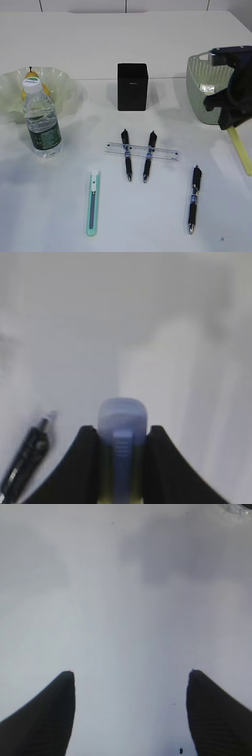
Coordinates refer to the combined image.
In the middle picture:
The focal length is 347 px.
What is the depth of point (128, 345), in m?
0.21
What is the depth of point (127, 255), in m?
0.21
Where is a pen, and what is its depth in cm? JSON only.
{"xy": [17, 478], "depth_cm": 21.6}
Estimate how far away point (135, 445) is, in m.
0.10
